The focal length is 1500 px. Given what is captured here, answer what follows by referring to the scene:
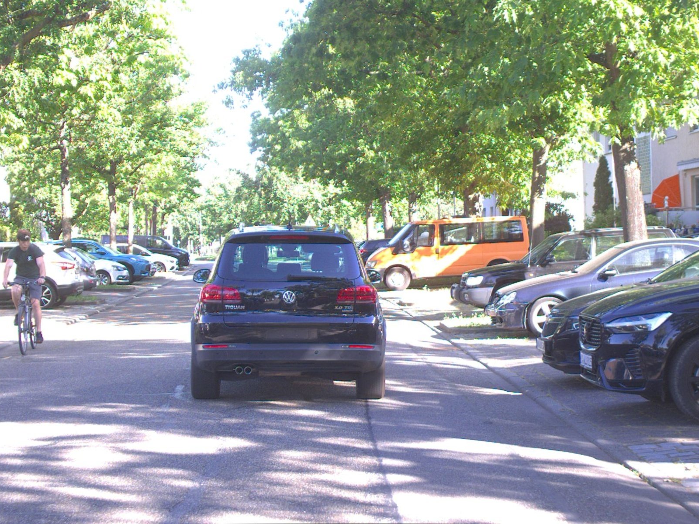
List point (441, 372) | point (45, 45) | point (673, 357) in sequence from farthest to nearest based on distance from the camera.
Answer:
point (45, 45) > point (441, 372) > point (673, 357)

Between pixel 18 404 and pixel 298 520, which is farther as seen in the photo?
pixel 18 404

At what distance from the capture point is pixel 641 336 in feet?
39.0

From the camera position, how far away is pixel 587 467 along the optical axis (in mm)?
10245

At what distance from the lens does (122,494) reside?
901 cm

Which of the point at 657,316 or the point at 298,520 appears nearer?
the point at 298,520

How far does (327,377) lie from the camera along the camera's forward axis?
13.5 meters

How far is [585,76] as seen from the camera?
983 inches

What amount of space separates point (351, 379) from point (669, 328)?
10.6 feet

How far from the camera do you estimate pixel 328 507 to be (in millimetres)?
8585

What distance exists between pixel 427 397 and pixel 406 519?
6.22 meters

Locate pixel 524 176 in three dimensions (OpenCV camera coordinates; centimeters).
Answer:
(524, -256, 4487)

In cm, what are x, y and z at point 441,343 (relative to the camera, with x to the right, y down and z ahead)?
(136, 120, 2216)

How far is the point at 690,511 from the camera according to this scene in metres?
8.64

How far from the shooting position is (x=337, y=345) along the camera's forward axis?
43.0ft

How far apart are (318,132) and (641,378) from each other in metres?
59.0

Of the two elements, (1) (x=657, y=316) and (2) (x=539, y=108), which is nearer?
(1) (x=657, y=316)

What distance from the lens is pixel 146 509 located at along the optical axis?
8482mm

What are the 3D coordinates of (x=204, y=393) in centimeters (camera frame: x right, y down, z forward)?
(-132, 118, 1359)

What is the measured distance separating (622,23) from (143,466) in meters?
13.9

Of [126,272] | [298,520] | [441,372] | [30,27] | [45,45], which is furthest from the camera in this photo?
[126,272]

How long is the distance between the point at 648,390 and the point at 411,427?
1924 millimetres

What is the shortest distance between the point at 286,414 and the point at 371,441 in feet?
5.81
